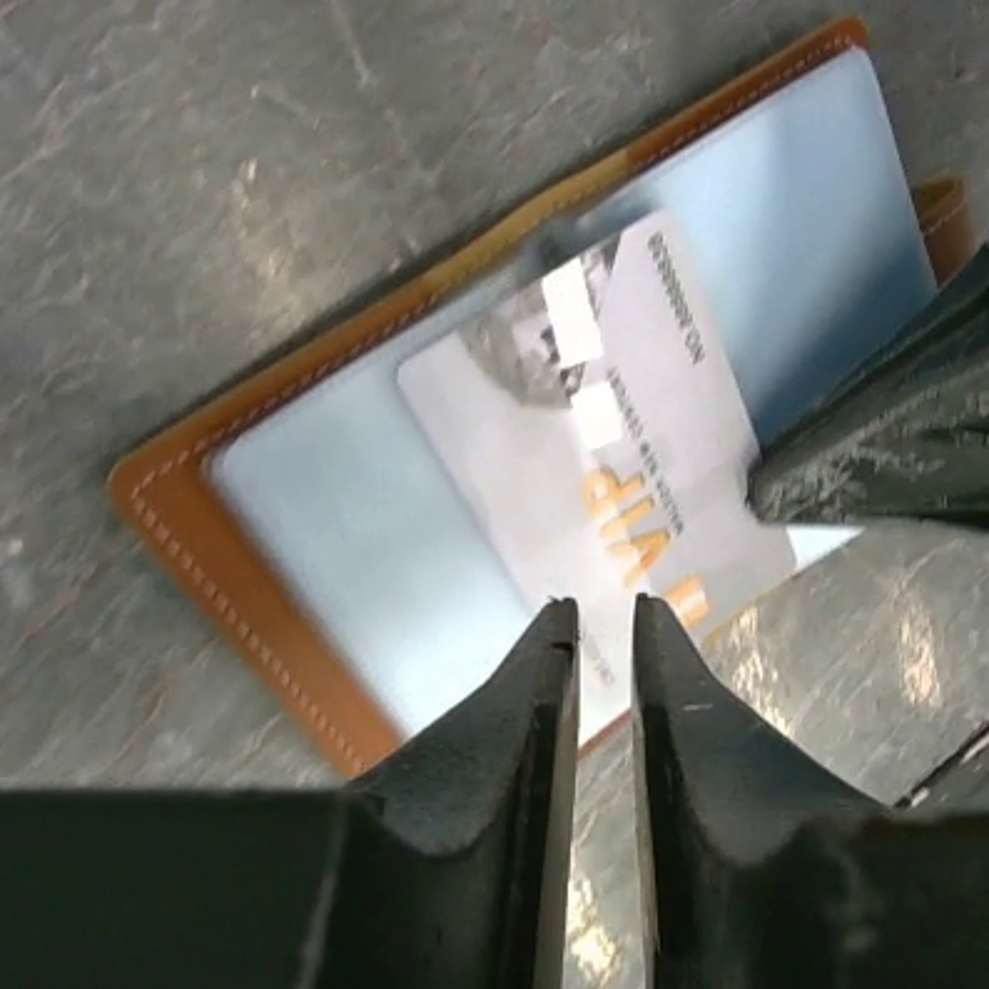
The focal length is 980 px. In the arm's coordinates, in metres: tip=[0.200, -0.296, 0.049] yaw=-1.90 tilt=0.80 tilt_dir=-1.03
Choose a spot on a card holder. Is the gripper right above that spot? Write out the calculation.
Card holder: pixel (160, 487)
Spot straight below the gripper: (504, 569)
Offset right in the image ≈ -0.054 m
Offset up in the image ≈ 0.023 m
Image right, in the arm's axes = (cos(yaw), sin(yaw)) = (cos(-1.90), sin(-1.90)) = (-0.323, -0.946)
Image up, in the arm's axes = (-sin(yaw), cos(yaw)) = (0.946, -0.323)
Move = offset right × image right + offset up × image up = -0.054 × (-0.323, -0.946) + 0.023 × (0.946, -0.323) = (0.039, 0.044) m
Goal = tip + move = (0.200, -0.296) + (0.039, 0.044) = (0.239, -0.252) m
Length of the move = √(0.039² + 0.044²) = 0.059 m
Lined up (within 0.02 m)? 0.059 ≥ 0.02, so no
